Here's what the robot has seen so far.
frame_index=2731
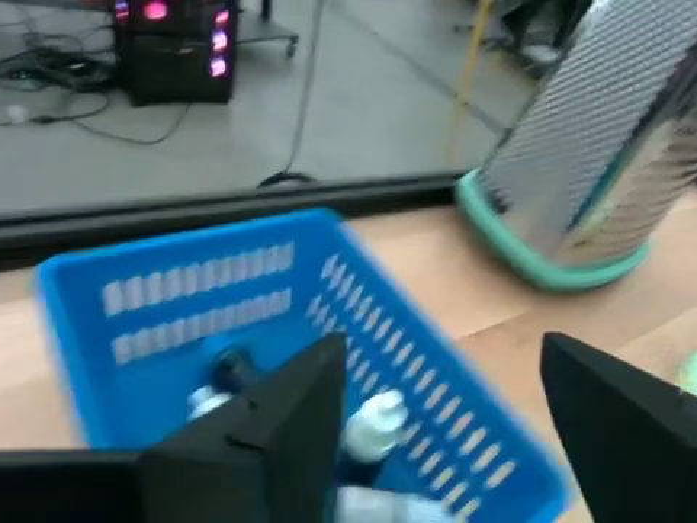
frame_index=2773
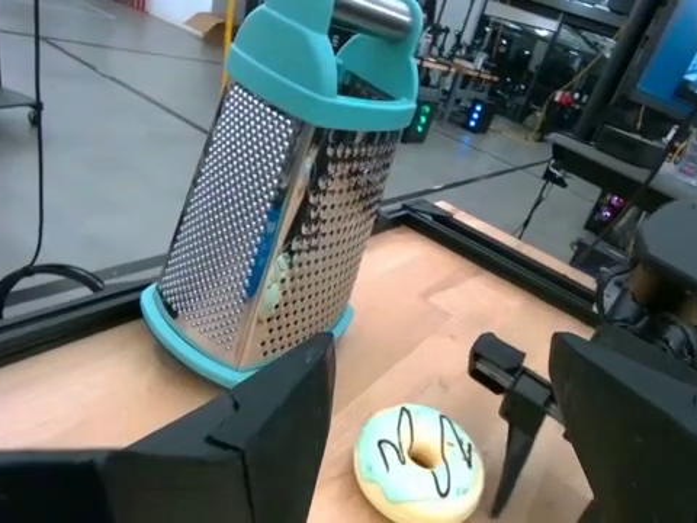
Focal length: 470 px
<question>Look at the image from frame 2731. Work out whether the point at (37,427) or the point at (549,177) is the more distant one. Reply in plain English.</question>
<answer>My answer is the point at (549,177).</answer>
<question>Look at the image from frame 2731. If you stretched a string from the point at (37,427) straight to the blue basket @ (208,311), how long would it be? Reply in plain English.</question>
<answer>Approximately 7.1 centimeters.</answer>
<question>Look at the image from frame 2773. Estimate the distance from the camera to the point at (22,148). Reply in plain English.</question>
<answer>251.6 centimeters from the camera.</answer>
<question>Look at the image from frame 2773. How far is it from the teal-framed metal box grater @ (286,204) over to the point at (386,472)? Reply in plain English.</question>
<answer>It's about 16.2 centimeters.</answer>
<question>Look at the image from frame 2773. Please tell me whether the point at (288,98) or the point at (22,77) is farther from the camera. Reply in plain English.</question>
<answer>the point at (22,77)</answer>
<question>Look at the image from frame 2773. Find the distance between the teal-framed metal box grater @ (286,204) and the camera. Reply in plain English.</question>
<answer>I'd say 26.3 centimeters.</answer>
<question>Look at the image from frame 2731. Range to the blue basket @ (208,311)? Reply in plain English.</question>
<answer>It's roughly 21.0 centimeters from the lens.</answer>
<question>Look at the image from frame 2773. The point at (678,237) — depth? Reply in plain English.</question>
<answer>Roughly 25.2 centimeters from the viewpoint.</answer>
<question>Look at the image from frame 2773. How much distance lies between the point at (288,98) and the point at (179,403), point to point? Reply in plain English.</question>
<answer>Straight line: 20.1 centimeters.</answer>
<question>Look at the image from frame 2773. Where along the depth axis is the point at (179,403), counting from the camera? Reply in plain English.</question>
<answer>Depth: 31.0 centimeters.</answer>
